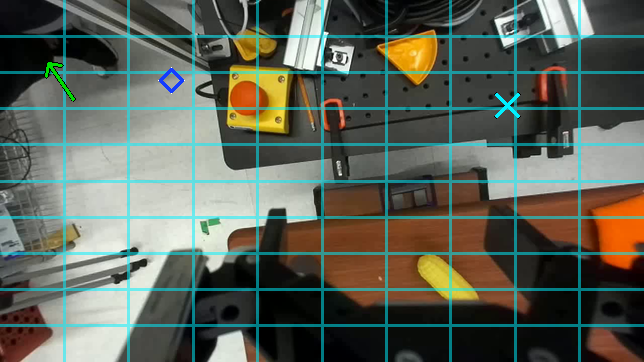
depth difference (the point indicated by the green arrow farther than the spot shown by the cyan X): 54 centimeters
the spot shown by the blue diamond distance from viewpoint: 124 centimeters
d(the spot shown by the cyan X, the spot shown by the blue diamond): 110 centimeters
